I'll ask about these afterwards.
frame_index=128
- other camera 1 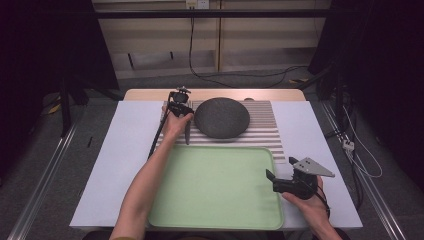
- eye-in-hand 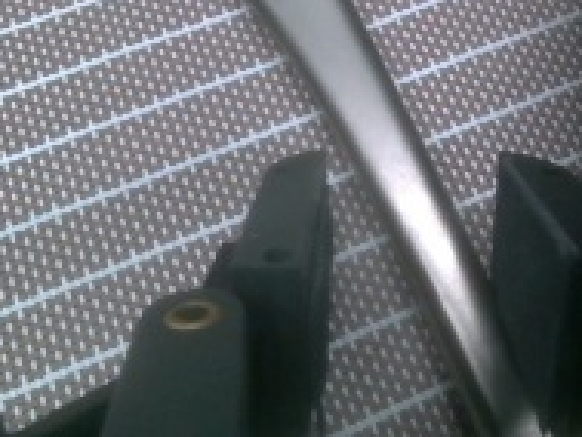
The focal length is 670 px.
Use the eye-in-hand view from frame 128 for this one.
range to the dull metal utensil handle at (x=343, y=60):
11.8 cm.
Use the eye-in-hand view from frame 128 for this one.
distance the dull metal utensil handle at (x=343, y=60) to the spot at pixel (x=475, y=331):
5.3 cm.
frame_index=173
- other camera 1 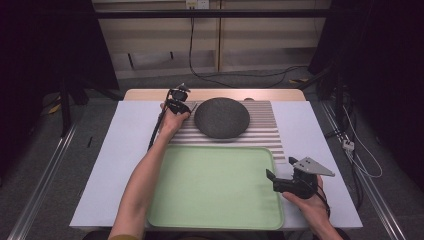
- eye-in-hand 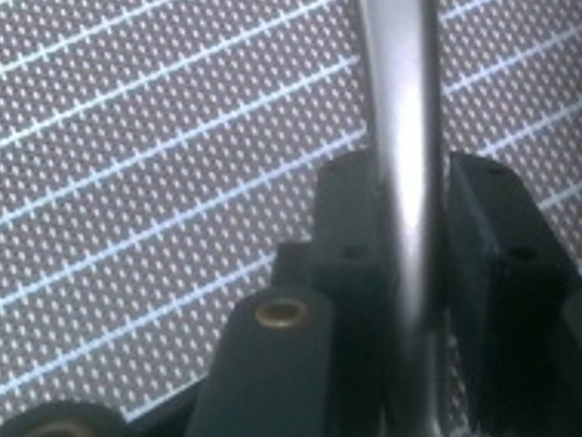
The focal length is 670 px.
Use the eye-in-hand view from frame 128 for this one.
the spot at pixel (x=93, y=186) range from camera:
11.7 cm.
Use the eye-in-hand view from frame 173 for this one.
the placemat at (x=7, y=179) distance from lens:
11.7 cm.
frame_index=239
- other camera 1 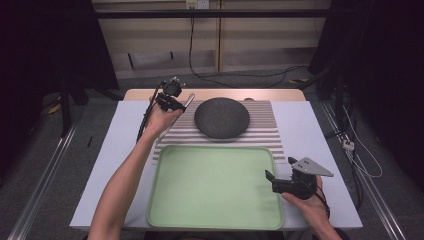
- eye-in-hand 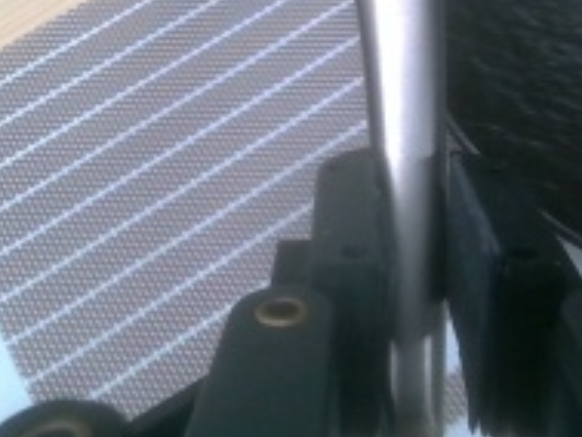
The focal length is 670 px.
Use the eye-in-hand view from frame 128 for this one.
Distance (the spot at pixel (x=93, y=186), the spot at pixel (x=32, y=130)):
1.6 cm.
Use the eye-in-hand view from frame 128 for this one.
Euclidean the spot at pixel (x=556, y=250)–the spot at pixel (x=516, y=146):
4.7 cm.
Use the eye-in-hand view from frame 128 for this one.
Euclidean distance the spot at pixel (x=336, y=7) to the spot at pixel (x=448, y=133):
3.1 cm.
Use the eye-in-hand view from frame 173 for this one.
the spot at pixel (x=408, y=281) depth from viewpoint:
9.3 cm.
